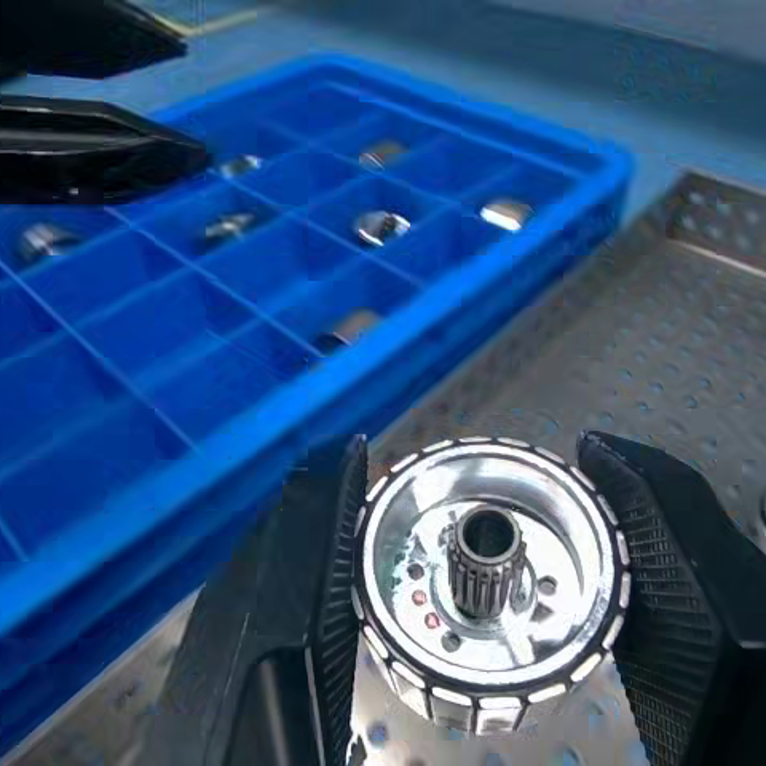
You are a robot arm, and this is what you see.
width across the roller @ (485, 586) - 3.5 cm.
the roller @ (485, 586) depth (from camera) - 7.8 cm.
